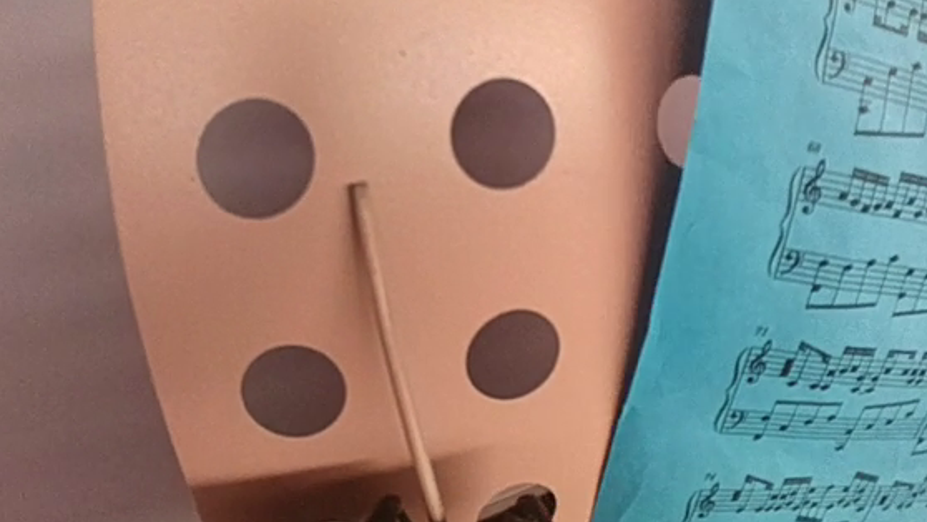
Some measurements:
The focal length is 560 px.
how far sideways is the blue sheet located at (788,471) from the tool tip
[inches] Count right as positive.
2.9
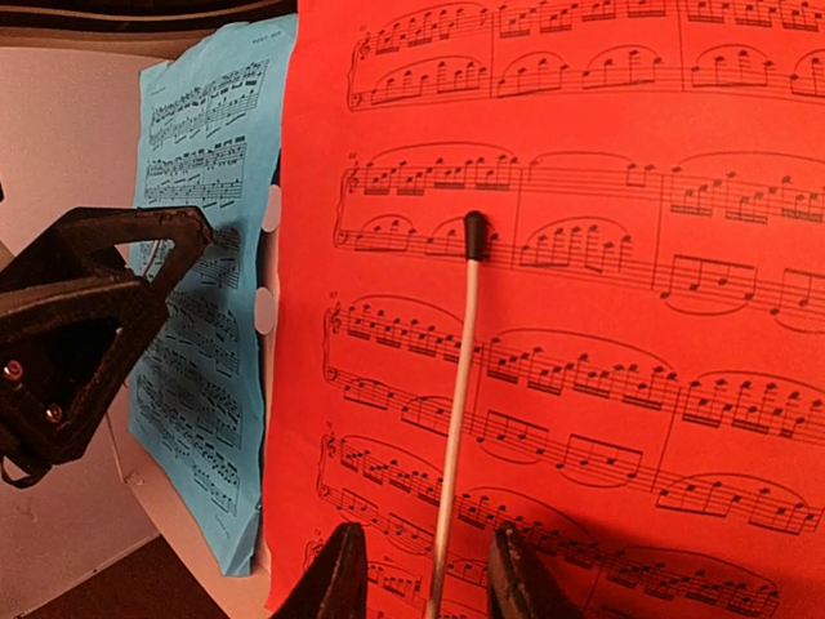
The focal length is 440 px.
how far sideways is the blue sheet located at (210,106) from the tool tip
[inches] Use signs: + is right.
-4.2
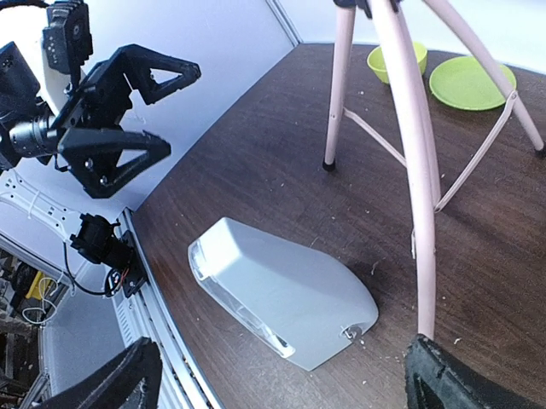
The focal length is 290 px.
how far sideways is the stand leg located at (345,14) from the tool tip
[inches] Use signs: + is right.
1.7
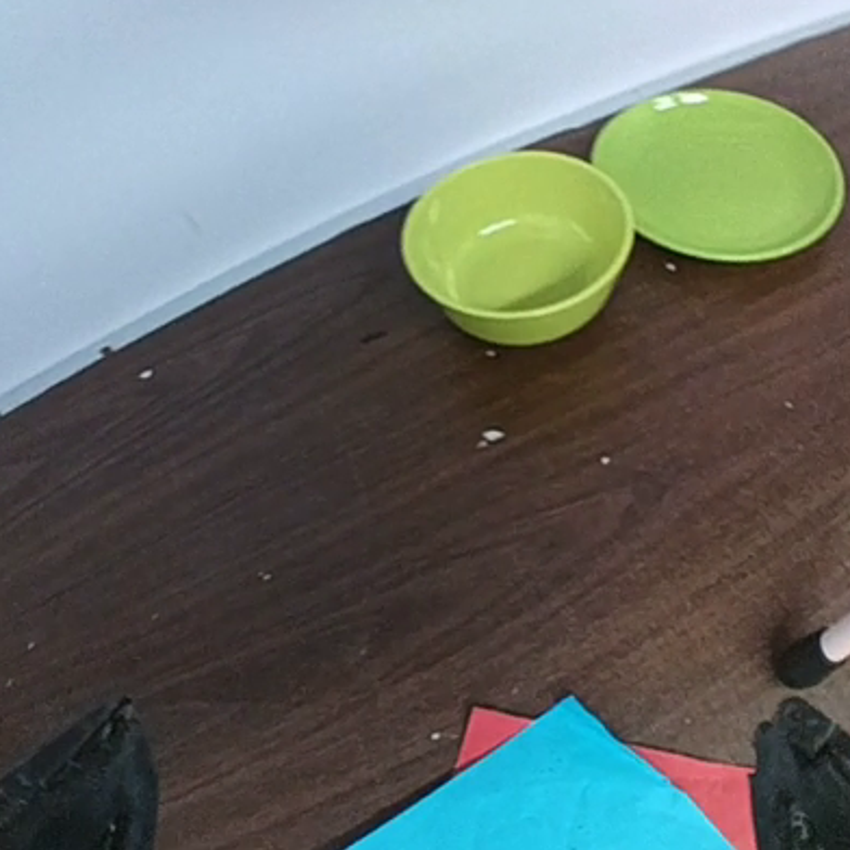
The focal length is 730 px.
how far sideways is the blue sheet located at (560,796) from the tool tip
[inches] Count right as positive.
1.7
